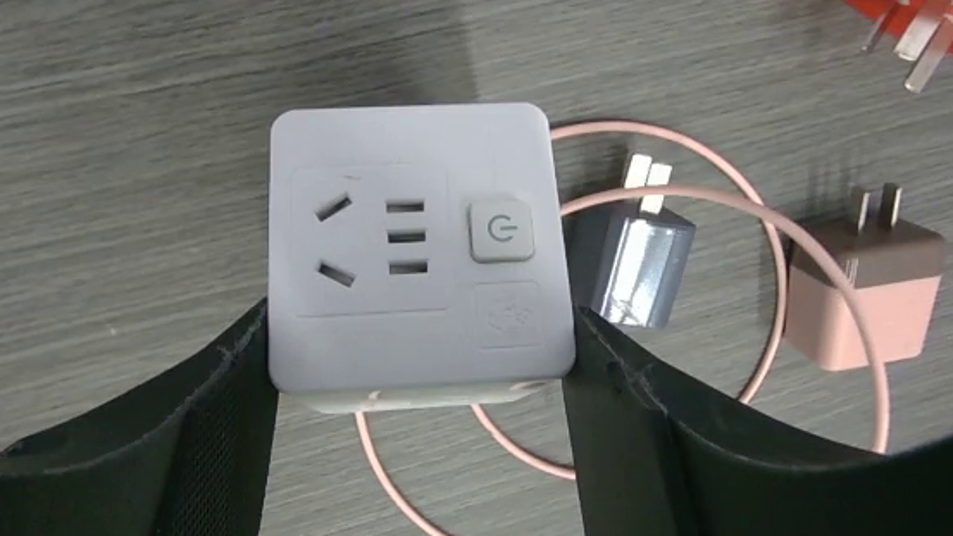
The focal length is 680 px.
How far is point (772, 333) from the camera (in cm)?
24.7
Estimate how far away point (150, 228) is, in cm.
19.4
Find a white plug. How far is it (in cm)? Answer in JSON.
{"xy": [419, 293], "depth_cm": 13.1}
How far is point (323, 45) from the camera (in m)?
0.19
